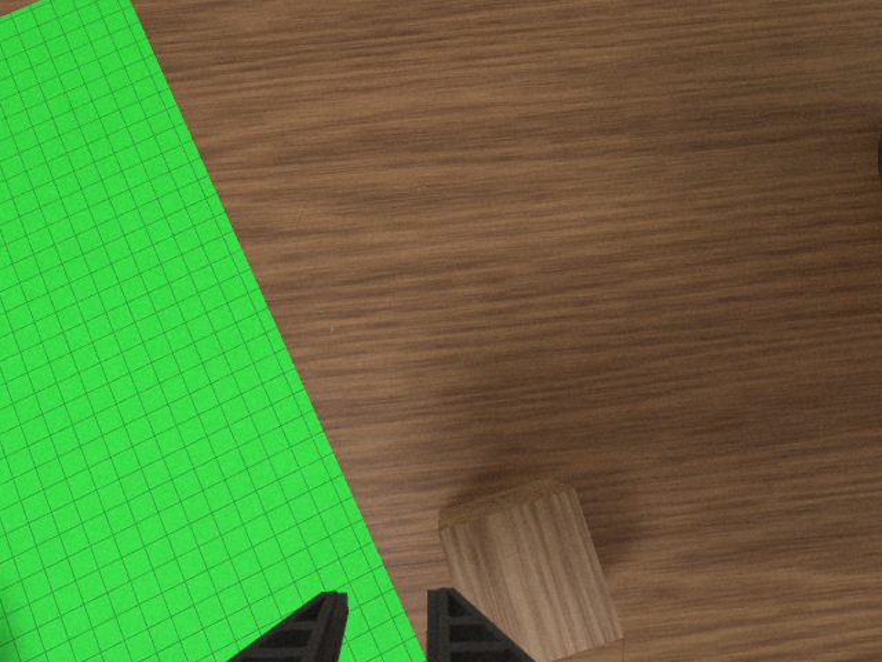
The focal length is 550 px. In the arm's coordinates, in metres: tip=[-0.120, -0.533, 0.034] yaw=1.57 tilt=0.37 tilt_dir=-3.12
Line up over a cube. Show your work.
Cube: at (531, 568)
Where the gripper would land: (413, 524)
Gap right in the image ~ 0.033 m
Gap up in the image ~ -0.006 m
Image right, in the arm's axes = (cos(yaw), sin(yaw)) = (cos(1.57), sin(1.57)) = (0.001, 1.000)
Image up, in the arm's axes = (-sin(yaw), cos(yaw)) = (-1.000, 0.001)
Move = gap right * image right + gap up * image up = 0.033 * (0.001, 1.000) + (-0.006) * (-1.000, 0.001) = (0.006, 0.033) m
Goal = tip + move = (-0.120, -0.533) + (0.006, 0.033) = (-0.114, -0.500) m
Distance to move = sqrt(0.006**2 + 0.033**2) = 0.034 m
Lined up to begin with (within 0.02 m)? 0.034 >= 0.02, so no
